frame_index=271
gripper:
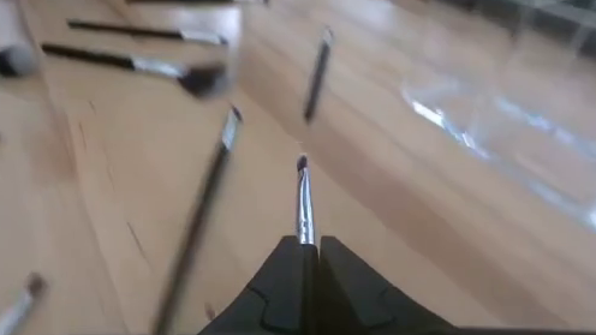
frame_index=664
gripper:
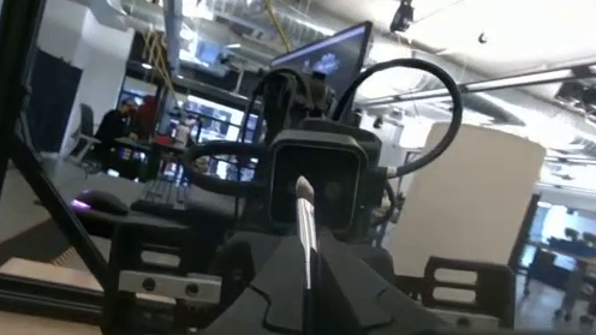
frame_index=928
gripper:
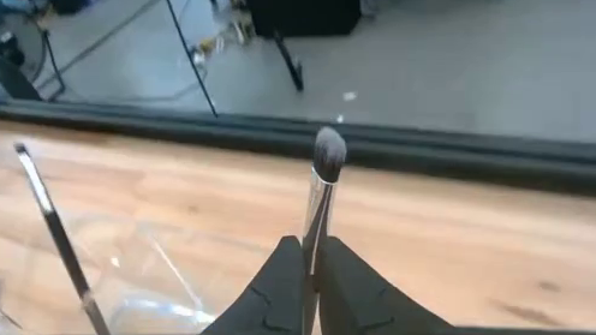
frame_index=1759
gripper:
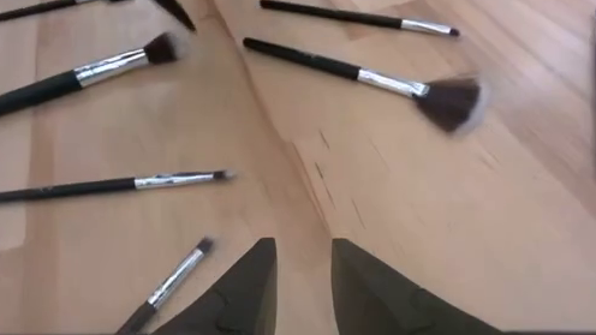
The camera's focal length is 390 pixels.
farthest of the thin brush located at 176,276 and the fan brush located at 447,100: The fan brush
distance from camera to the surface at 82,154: 8.5 inches
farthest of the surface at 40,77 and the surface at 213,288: The surface at 40,77
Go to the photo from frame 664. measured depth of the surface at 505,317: 6.9 inches
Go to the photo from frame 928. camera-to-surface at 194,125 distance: 13.7 inches
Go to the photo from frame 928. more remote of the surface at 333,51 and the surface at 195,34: The surface at 195,34
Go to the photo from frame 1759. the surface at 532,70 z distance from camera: 9.5 inches
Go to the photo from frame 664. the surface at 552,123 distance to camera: 179.8 inches
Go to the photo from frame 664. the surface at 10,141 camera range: 18.1 inches
